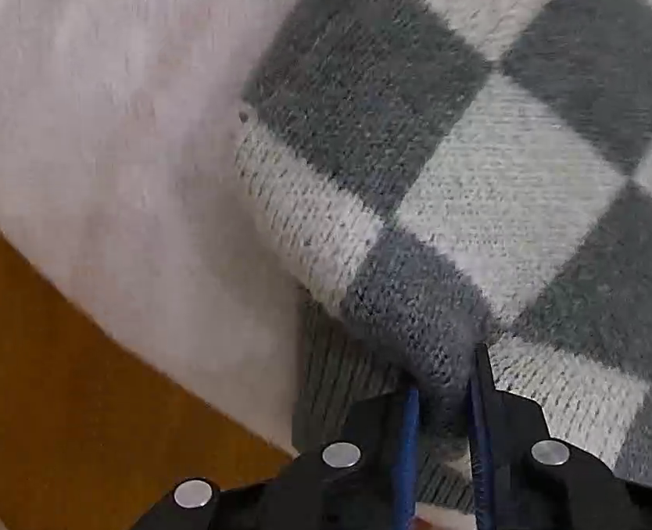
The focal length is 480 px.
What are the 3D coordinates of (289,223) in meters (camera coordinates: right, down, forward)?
(-0.009, -0.009, 0.111)

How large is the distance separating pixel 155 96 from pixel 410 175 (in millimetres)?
82

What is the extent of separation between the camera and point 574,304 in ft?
0.36

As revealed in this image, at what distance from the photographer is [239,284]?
0.13m

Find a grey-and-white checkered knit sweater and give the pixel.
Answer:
(568, 107)

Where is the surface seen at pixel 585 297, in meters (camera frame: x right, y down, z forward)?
(0.066, 0.009, 0.111)

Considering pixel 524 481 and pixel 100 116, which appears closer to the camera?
pixel 524 481

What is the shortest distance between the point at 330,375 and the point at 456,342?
0.04 m

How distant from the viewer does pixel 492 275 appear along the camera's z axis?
0.11 meters

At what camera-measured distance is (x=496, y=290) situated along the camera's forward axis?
0.367 ft

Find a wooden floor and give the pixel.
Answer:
(29, 365)

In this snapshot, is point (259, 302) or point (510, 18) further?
point (259, 302)

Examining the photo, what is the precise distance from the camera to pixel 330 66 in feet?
0.35

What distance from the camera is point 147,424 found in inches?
32.02

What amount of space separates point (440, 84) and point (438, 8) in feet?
0.06

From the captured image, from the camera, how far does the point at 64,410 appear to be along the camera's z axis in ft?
2.80

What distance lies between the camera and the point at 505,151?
0.355 ft

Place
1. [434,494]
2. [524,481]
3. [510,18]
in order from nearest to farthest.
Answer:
1. [524,481]
2. [510,18]
3. [434,494]

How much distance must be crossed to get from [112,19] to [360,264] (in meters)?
0.12
